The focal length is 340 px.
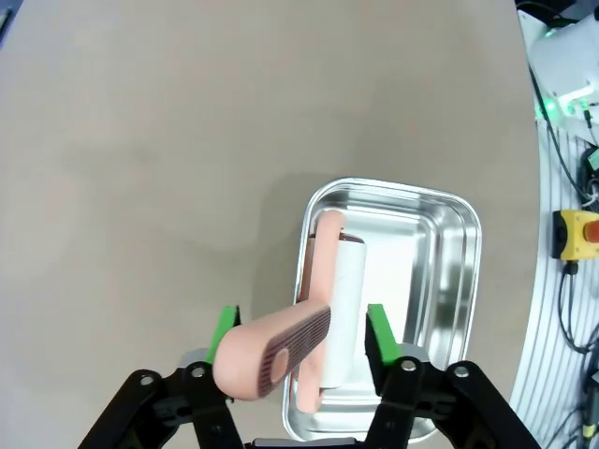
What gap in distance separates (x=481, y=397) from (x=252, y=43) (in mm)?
289

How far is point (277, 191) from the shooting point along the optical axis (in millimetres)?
259

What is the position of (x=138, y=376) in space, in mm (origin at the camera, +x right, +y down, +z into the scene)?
(-52, 48, 95)

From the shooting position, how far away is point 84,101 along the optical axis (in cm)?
24.3

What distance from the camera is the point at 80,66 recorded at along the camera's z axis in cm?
24.2

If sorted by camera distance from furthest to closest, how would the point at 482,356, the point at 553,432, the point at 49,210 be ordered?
the point at 553,432, the point at 482,356, the point at 49,210

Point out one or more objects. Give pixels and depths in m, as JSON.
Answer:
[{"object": "pink roller handle", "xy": [272, 349], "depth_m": 0.105}, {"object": "pan", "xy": [440, 282], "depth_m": 0.255}]

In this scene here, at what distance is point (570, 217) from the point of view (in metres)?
0.404

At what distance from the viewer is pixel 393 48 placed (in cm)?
27.3

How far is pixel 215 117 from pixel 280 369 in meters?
0.206

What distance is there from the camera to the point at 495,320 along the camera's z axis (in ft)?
0.909

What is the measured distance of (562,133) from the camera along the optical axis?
0.452 metres

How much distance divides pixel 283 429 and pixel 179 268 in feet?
0.524

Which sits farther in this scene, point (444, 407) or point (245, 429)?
point (245, 429)

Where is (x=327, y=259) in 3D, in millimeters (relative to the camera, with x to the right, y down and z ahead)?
(17, 18, 202)

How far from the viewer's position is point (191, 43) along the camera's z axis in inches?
10.00

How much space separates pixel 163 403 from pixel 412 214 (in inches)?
8.88
